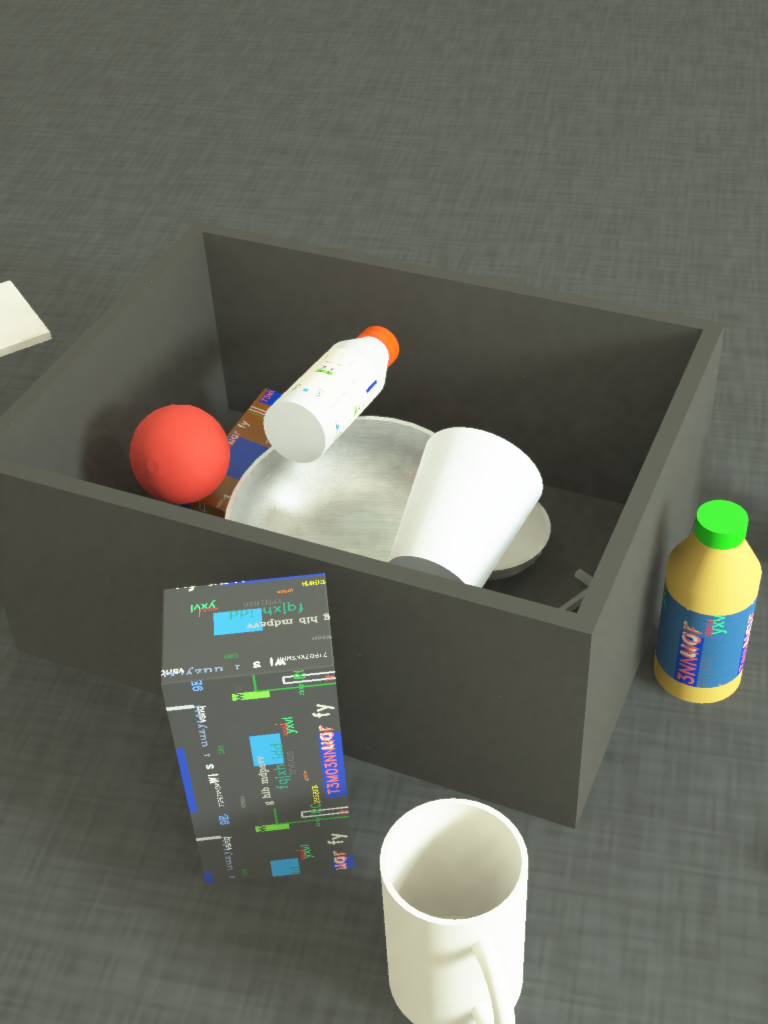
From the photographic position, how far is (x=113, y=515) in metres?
0.81

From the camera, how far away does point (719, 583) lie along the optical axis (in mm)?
824

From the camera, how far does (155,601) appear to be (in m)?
0.85

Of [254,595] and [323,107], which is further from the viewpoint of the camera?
[323,107]

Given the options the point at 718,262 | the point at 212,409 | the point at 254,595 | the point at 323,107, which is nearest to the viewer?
the point at 254,595

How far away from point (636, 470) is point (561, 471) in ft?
0.19

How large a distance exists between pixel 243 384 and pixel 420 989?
1.810ft

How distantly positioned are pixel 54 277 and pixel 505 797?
73.0cm

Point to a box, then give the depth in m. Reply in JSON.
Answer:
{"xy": [257, 726], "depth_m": 0.715}

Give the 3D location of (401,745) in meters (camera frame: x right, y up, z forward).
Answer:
(0.011, -0.142, 0.840)

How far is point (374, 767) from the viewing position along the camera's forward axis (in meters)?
0.86

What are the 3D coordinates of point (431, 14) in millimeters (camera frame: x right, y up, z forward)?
(60, 626, 1734)

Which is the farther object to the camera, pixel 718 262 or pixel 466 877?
pixel 718 262

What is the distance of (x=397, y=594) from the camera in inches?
29.56

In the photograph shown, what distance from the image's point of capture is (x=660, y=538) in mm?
867

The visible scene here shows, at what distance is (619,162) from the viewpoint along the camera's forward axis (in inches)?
56.25

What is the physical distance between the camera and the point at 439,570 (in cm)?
78.3

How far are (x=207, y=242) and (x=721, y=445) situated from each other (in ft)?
1.40
